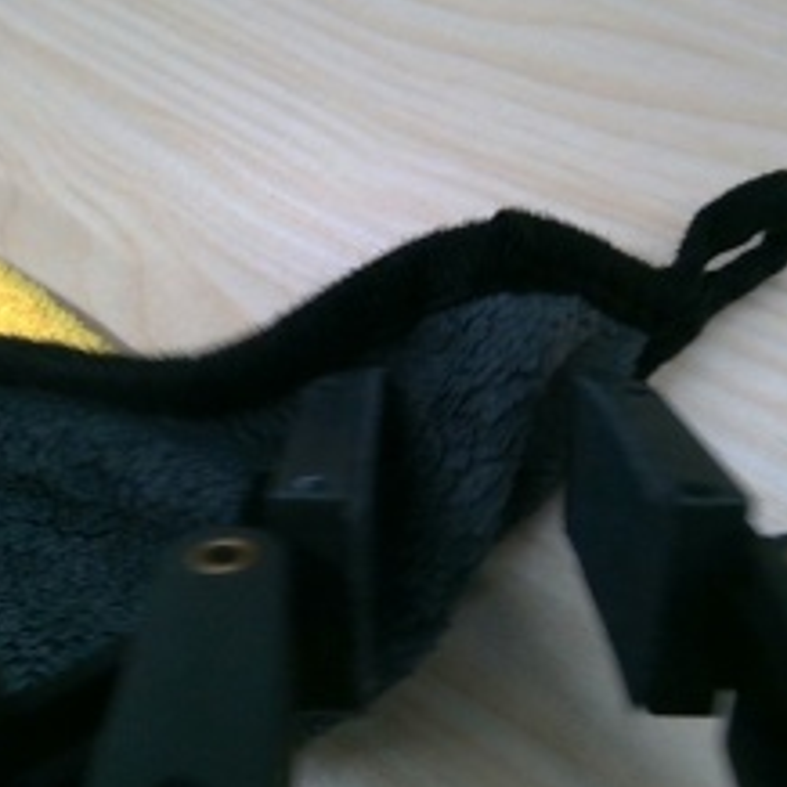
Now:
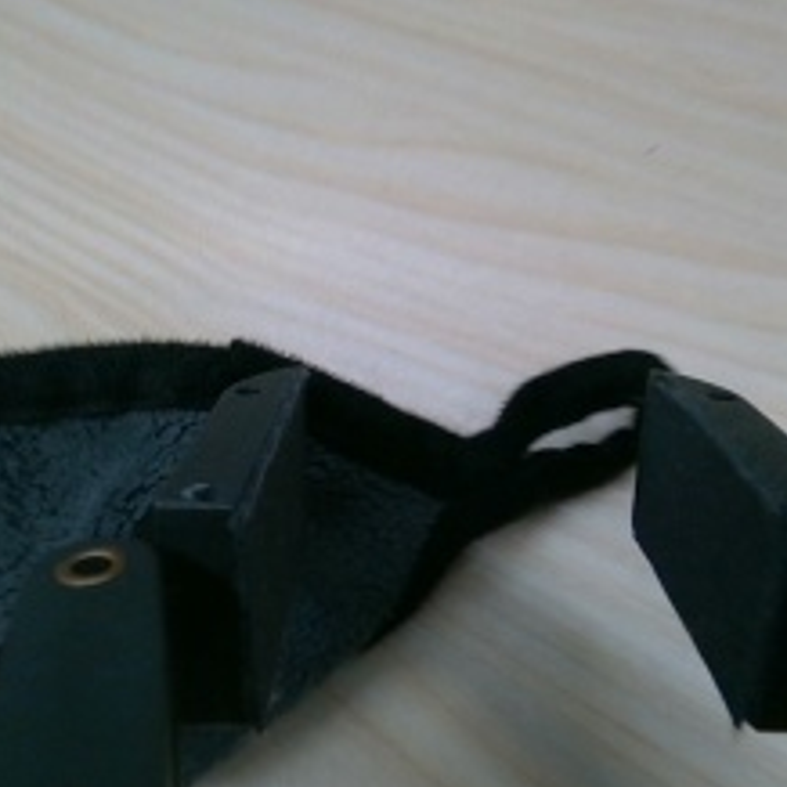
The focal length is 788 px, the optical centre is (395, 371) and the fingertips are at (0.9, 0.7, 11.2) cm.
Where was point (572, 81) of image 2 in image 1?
out of view
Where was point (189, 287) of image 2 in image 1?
[340, 147]
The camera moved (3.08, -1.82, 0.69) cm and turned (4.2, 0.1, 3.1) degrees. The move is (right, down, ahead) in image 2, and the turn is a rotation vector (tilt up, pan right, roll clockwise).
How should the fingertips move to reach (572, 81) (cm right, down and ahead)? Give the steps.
Same point in image 1: out of view, so can't triangulate
Depth by eye: about 20.1 cm
Right of the camera = (x - centre x) * depth / focal length = (572 - 395) * 20.1 / 788 = 4.5 cm
Down from the camera = (y - centre y) * depth / focal length = (81 - 371) * 20.1 / 788 = -7.4 cm
Offset = (right, down, depth) - fingertips = (4.5, -7.4, 20.1) - (0.9, 0.7, 11.2) = (3.6, -8.1, 8.9) cm
If I closed now, would that point be between the fingertips? no
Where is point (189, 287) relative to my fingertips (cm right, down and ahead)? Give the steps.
Same point in image 1: (340, 147)
Lens distortion: small
Without the rotation = (340, 147) rotated by (-4.2, -0.1, -3.1) degrees = (329, 211)
Disparity in x = 329 - 189 = 140 px
Pixels from centre = 329 - 395 = -66 px
Depth = (focal length * move right - pixels from centre * move ahead) / disparity = (788 * 3.08 - (-66) * 0.69) / 140 = (2427.04 - (-45.54)) / 140 = 2472.58 / 140 = 17.7 cm
Right of the camera = (x - centre x) * depth / focal length = (189 - 395) * 17.7 / 788 = -4.6 cm
Down from the camera = (y - centre y) * depth / focal length = (287 - 371) * 17.7 / 788 = -1.9 cm
Offset = (right, down, depth) - fingertips = (-4.6, -1.9, 17.7) - (0.9, 0.7, 11.2) = (-5.5, -2.6, 6.5) cm
If I closed now, would that point be between the fingertips? no
